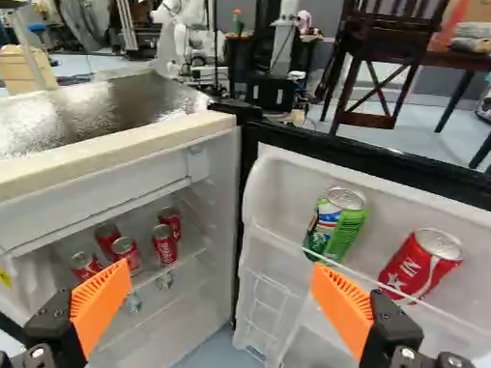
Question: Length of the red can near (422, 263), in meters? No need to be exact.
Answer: About 0.09 meters

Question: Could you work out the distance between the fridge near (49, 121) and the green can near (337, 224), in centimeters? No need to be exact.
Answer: About 46 centimeters

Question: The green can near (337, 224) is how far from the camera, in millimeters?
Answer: About 304 millimeters

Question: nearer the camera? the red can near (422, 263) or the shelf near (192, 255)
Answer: The red can

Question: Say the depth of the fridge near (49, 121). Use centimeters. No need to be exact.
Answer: About 36 centimeters

